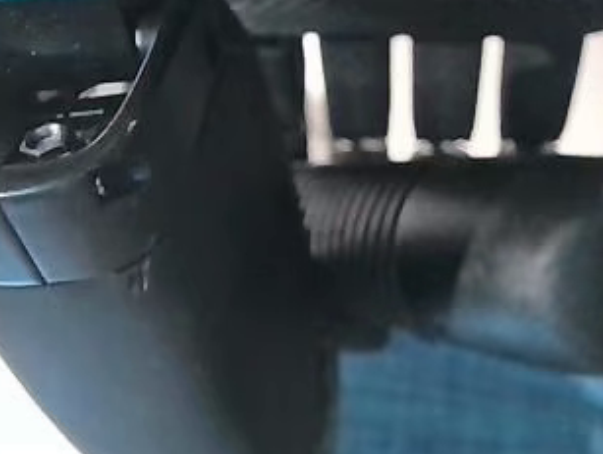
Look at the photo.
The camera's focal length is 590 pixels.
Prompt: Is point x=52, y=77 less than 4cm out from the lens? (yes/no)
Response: no

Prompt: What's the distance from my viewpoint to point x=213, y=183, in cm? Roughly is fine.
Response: 7cm

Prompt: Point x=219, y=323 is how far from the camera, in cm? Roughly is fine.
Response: 7cm

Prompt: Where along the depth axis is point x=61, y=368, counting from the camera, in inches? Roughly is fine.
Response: 3in

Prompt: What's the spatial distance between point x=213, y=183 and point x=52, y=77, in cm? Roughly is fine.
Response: 2cm

